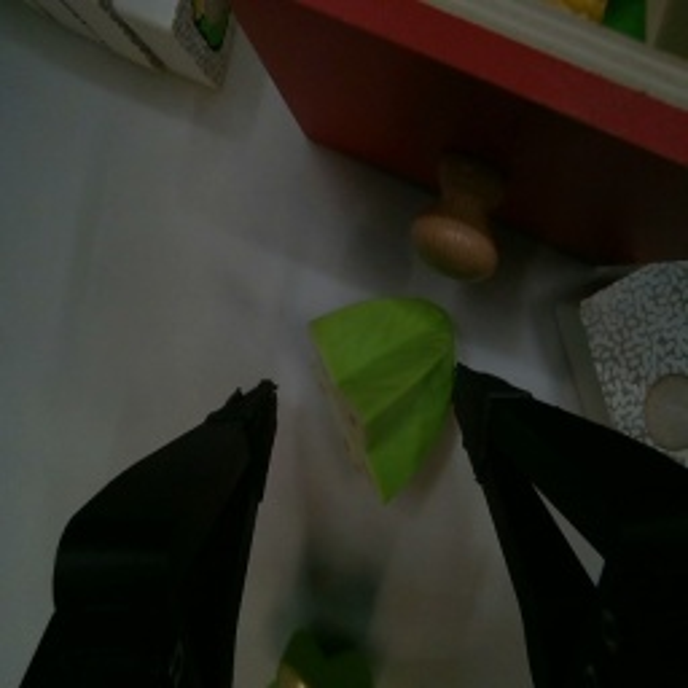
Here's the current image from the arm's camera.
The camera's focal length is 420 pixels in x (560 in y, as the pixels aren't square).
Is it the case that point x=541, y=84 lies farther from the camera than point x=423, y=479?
no

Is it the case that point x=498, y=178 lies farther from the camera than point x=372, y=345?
no

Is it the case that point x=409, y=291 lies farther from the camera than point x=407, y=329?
yes

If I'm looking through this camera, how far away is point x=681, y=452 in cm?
13.4 centimeters

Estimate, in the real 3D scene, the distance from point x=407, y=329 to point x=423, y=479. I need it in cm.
4.8 centimeters

